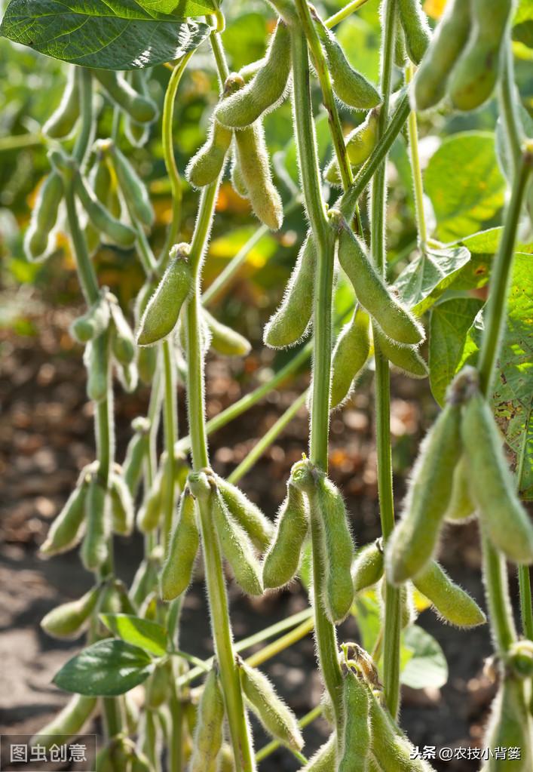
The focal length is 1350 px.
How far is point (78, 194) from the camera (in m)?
0.588
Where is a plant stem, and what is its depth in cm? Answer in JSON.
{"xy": [318, 346], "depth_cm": 41.0}
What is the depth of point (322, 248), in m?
0.416
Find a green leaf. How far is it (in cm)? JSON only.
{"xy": [450, 340], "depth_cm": 49.2}
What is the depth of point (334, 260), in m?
0.424
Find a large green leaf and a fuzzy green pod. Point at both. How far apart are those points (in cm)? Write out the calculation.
Large green leaf: pixel (464, 183), depth ≈ 64.8 cm
Fuzzy green pod: pixel (426, 498), depth ≈ 35.2 cm
Difference across the image ≈ 13.7 cm
Depth difference = 64.8 − 35.2 = 29.6 cm
Straight-line distance = √(difference across the image² + depth difference²) = √(13.7² + 29.6²) = 32.6 cm
